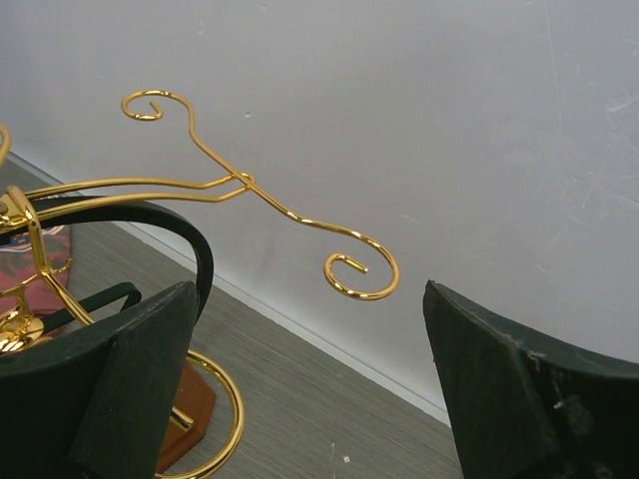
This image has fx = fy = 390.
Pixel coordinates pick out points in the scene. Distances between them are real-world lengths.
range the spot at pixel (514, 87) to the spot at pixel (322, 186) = 194 mm.
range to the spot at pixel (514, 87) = 298 mm.
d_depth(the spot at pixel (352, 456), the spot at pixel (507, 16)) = 142 mm.
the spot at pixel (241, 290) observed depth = 539 mm.
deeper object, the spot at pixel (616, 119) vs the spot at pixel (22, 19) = The spot at pixel (22, 19).
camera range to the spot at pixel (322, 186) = 414 mm.
